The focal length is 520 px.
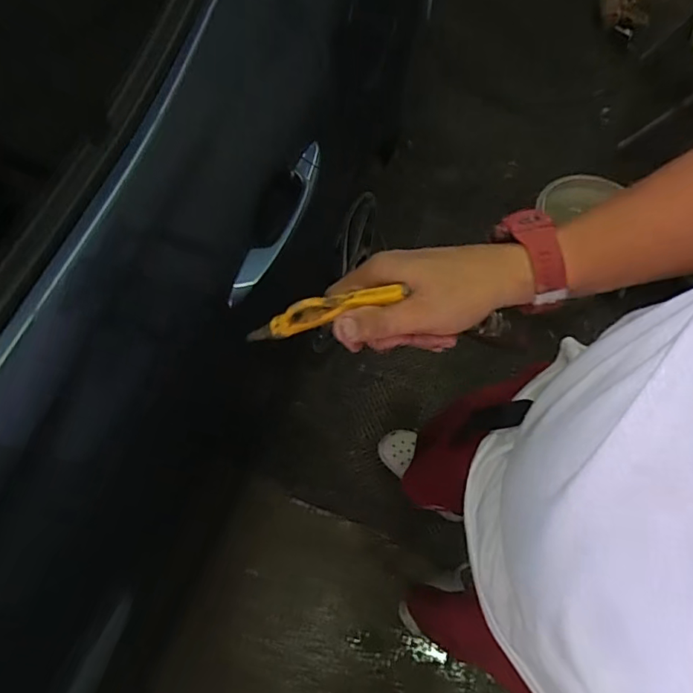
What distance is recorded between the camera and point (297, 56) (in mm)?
1665

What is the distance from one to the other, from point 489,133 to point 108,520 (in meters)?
1.667

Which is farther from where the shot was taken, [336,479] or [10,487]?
[336,479]

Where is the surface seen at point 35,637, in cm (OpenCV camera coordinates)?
(-68.3, 63.9, 114.6)

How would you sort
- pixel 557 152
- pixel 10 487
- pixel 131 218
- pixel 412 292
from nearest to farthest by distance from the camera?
pixel 412 292 → pixel 10 487 → pixel 131 218 → pixel 557 152

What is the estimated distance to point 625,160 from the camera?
5.846 feet

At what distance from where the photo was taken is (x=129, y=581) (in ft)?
3.997

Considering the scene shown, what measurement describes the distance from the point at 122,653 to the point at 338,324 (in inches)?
46.56

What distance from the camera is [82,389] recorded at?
48.62 inches

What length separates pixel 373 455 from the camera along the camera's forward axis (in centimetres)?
140.3

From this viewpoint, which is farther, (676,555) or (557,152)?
(557,152)

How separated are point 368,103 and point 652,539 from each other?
177.2 centimetres

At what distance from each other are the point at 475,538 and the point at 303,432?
90.7 cm

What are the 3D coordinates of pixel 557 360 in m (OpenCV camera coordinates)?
(0.228, 0.015, 0.565)

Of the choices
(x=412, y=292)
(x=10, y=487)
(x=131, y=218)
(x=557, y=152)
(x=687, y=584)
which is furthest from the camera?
(x=557, y=152)

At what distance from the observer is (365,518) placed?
4.422ft

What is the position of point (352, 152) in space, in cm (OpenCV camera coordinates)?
(1.8, -62.8, 169.3)

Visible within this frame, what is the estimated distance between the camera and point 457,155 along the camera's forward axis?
1770 millimetres

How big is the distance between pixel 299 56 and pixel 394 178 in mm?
485

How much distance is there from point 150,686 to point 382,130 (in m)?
1.699

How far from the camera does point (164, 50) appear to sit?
73.1 cm

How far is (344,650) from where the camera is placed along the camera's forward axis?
3.998ft

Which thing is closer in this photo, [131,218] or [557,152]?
[131,218]
